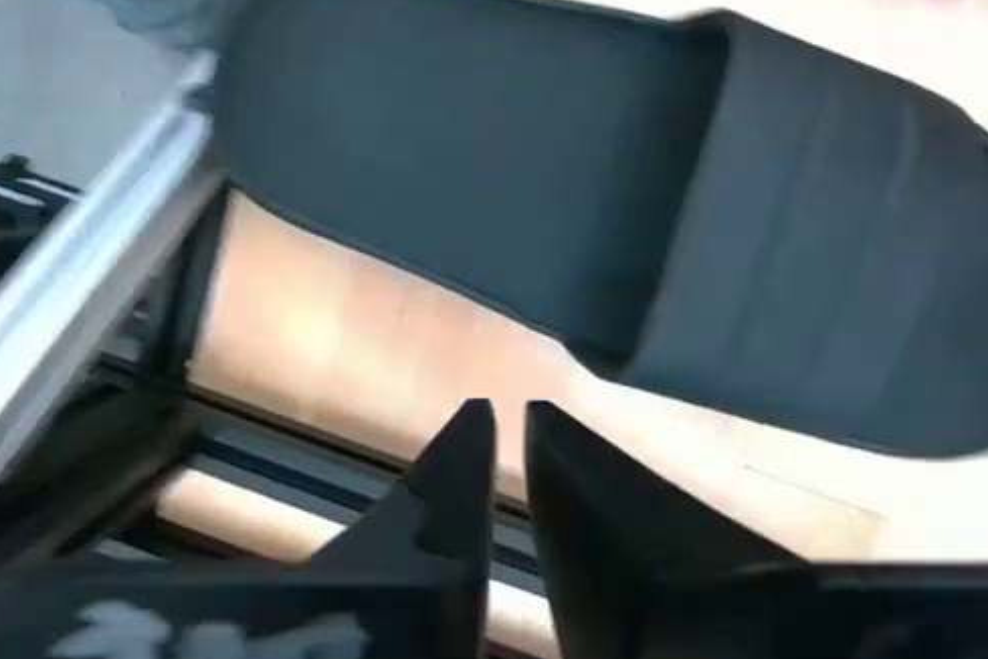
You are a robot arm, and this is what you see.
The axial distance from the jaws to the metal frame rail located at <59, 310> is 5 cm.
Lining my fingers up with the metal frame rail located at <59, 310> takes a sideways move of 11 cm to the left.
